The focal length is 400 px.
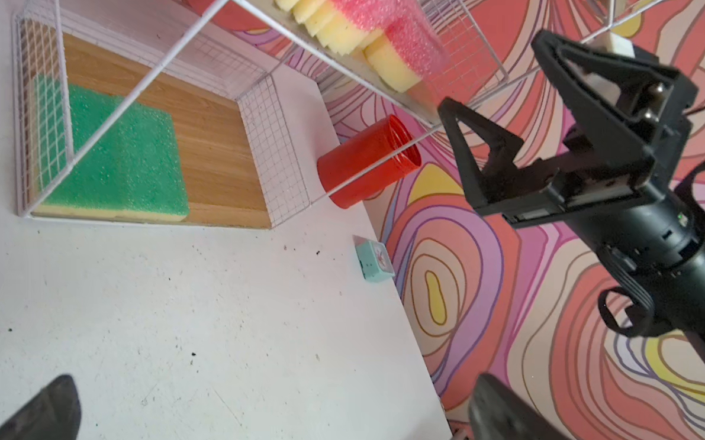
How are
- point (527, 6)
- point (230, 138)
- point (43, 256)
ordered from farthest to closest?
point (527, 6) > point (230, 138) > point (43, 256)

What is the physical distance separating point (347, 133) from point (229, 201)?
1.703 ft

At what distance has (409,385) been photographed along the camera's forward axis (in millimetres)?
688

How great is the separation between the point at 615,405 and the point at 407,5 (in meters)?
0.675

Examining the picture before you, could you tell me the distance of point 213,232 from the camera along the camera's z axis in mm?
434

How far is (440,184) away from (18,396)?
2.389 ft

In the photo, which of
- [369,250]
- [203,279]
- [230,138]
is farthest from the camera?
[369,250]

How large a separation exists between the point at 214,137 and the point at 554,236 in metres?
0.574

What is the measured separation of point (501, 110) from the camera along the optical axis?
2.551 ft

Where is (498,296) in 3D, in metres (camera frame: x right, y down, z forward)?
(0.242, 0.119, 0.778)

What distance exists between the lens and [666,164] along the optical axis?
0.256 m

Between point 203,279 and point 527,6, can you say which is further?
point 527,6

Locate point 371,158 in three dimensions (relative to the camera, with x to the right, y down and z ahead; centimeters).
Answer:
(2.6, -9.7, 66.4)

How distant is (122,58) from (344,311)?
43.4cm

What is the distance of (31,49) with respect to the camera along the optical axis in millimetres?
301

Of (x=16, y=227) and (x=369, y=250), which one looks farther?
(x=369, y=250)

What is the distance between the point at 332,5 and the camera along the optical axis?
195 mm

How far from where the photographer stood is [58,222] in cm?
28.4

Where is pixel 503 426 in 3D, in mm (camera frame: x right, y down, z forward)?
(30, 39, 95)

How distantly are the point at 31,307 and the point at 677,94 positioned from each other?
421 mm

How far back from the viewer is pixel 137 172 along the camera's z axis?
33.1 centimetres

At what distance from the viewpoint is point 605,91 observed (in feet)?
0.863

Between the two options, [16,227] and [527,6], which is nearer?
[16,227]
